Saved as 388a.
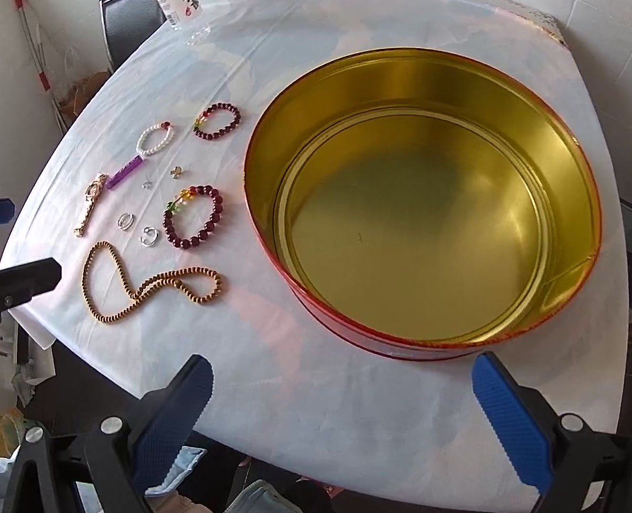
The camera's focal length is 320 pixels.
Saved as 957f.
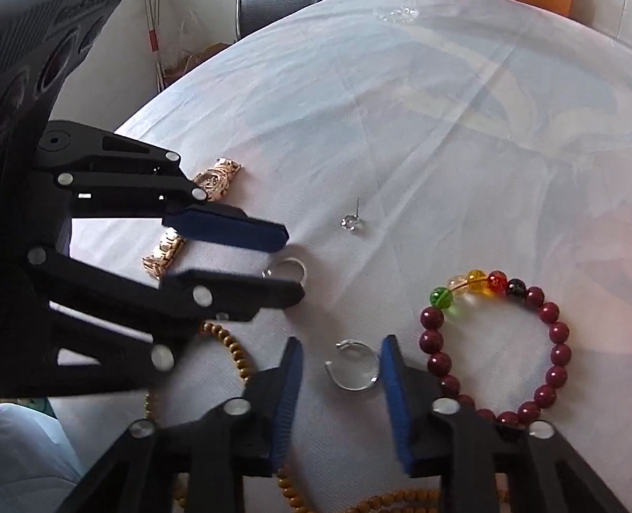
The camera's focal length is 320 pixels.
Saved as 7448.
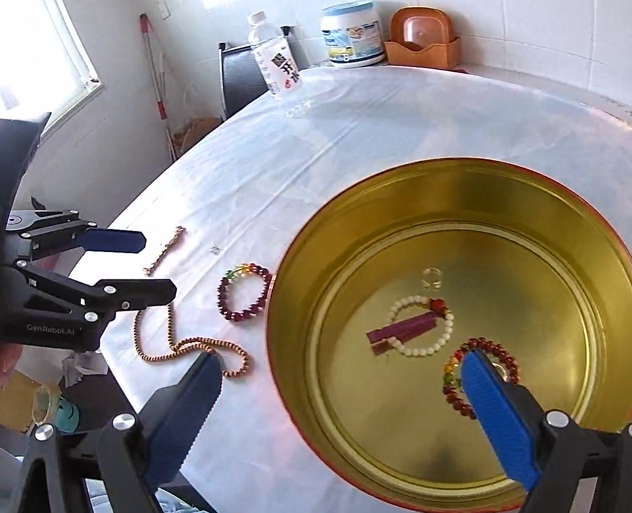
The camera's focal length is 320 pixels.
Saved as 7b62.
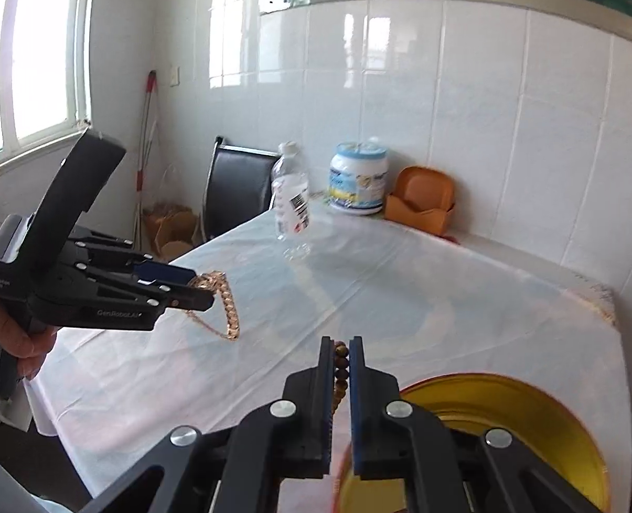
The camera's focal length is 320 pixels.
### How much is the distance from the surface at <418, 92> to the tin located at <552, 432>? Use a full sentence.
The estimated distance from the tin located at <552, 432> to the surface at <418, 92> is 0.732 metres.

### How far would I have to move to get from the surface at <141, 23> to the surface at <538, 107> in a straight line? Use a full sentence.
A string stretched from the surface at <141, 23> to the surface at <538, 107> would measure 1.686 metres.

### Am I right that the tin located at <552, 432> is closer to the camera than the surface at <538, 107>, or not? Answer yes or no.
yes

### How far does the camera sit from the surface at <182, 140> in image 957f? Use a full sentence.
The distance from the camera to the surface at <182, 140> in image 957f is 0.247 metres.

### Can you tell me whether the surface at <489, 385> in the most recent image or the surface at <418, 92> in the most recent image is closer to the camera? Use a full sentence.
Out of the surface at <489, 385> in the most recent image and the surface at <418, 92> in the most recent image, closest to the camera is the surface at <489, 385> in the most recent image.

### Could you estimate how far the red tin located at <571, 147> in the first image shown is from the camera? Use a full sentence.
The camera sees the red tin located at <571, 147> in the first image shown at a depth of 0.189 metres.

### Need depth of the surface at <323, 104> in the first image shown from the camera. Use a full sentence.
The depth of the surface at <323, 104> in the first image shown is 0.284 metres.

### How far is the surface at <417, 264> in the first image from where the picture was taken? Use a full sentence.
The camera is separated from the surface at <417, 264> in the first image by 0.251 metres.

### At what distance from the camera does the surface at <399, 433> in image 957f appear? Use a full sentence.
Along the camera's viewing axis, the surface at <399, 433> in image 957f is 0.073 metres out.

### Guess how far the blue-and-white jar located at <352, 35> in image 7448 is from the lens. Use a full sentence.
From where the picture was taken, the blue-and-white jar located at <352, 35> in image 7448 is about 0.588 metres away.

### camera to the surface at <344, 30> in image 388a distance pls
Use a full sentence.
Measured from the camera, the surface at <344, 30> in image 388a is 0.409 metres away.

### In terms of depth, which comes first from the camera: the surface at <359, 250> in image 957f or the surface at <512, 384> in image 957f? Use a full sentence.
For the surface at <359, 250> in image 957f versus the surface at <512, 384> in image 957f, closer to the camera is the surface at <512, 384> in image 957f.

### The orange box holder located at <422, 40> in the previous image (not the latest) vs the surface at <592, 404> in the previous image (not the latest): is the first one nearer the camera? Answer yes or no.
no

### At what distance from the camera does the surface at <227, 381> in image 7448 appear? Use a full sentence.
Relative to the camera, the surface at <227, 381> in image 7448 sits at a depth of 0.274 metres.

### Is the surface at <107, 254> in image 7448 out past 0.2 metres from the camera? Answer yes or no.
yes

